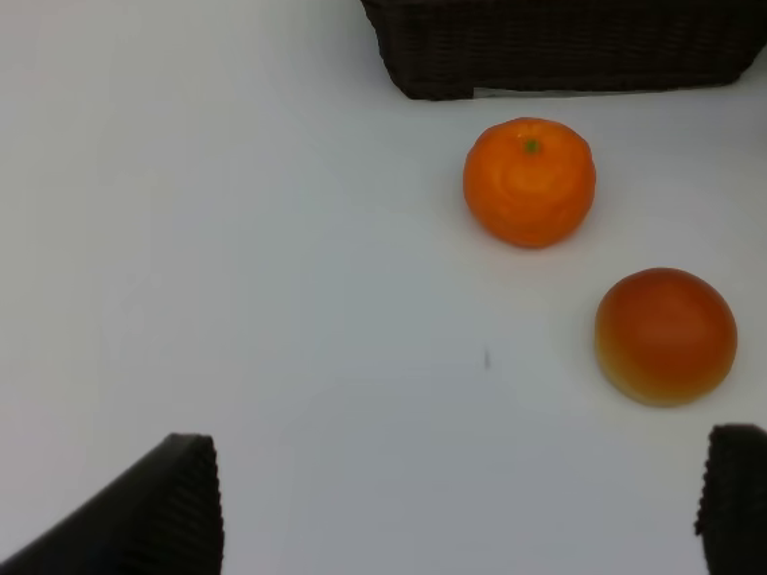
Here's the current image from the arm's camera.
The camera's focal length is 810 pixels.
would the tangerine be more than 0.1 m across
No
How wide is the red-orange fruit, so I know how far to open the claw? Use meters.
0.061
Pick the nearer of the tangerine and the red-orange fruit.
red-orange fruit
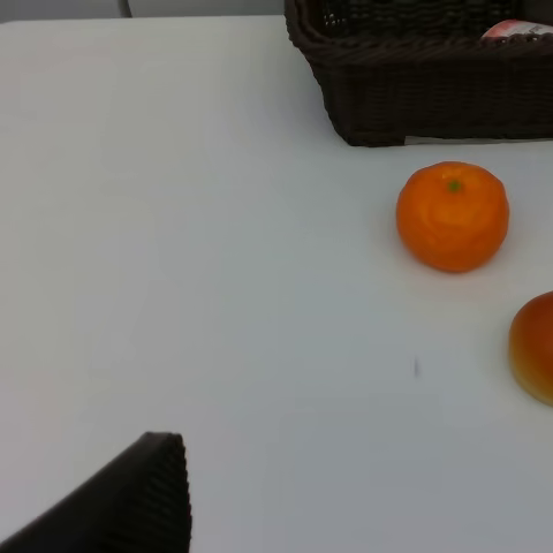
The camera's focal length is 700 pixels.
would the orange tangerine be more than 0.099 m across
No
